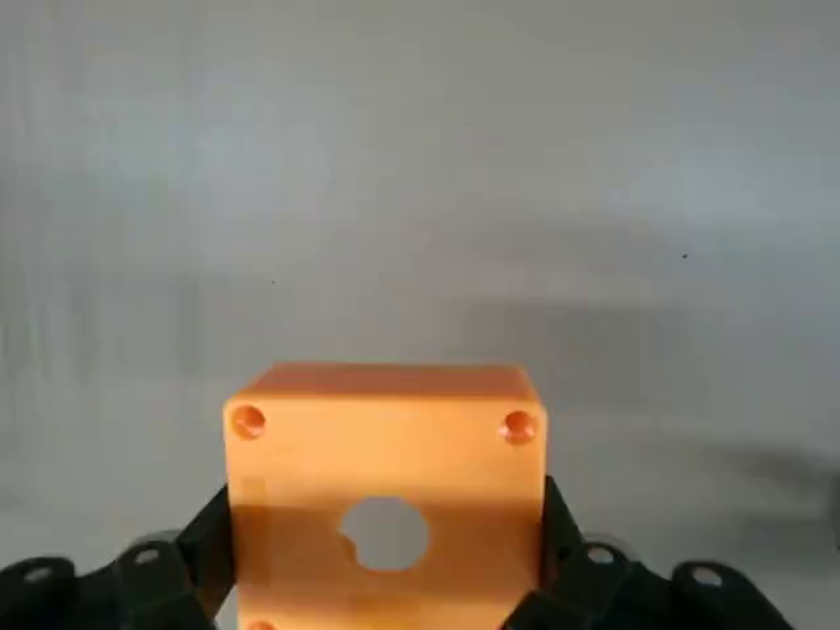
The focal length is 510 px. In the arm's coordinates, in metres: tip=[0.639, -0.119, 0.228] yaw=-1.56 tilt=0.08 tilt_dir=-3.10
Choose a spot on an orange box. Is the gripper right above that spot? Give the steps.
Orange box: pixel (322, 436)
Spot straight below the gripper: (395, 487)
Error right in the picture ≈ -0.015 m
Error up in the picture ≈ 0.031 m
Picture right, in the arm's axes = (cos(yaw), sin(yaw)) = (cos(-1.56), sin(-1.56)) = (0.011, -1.000)
Picture up, in the arm's axes = (-sin(yaw), cos(yaw)) = (1.000, 0.011)
Move = error right · picture right + error up · picture up = -0.015 · (0.011, -1.000) + 0.031 · (1.000, 0.011) = (0.031, 0.015) m
Goal = tip + move = (0.639, -0.119) + (0.031, 0.015) = (0.670, -0.104) m
Length of the move = √(0.031² + 0.015²) = 0.034 m
Lined up (within 0.02 m)? 0.034 ≥ 0.02, so no
